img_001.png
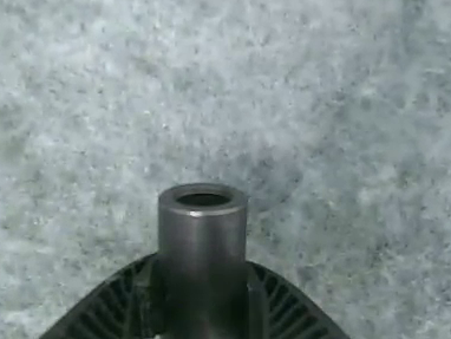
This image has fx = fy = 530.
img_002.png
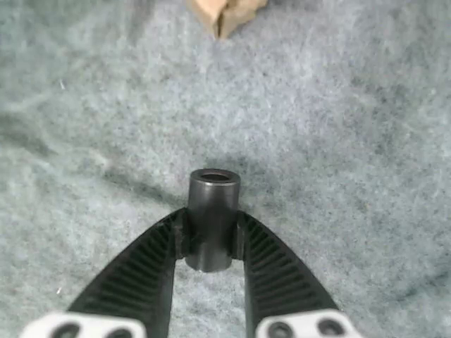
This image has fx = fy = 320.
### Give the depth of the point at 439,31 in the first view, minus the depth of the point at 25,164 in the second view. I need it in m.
0.030 metres.

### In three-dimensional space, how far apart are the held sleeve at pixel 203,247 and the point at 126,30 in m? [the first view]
~0.063 metres.

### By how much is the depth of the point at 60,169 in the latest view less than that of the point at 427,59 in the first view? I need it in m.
0.027 metres.

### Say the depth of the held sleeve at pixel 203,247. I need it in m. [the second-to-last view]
~0.109 metres.

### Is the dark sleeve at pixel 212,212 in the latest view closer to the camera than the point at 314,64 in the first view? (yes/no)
Yes.

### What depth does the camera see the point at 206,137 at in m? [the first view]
~0.139 metres.

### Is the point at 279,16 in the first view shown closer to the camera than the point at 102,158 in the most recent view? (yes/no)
No.

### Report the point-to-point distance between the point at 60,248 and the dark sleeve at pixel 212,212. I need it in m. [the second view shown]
~0.066 metres.

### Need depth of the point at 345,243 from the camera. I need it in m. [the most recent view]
~0.135 metres.

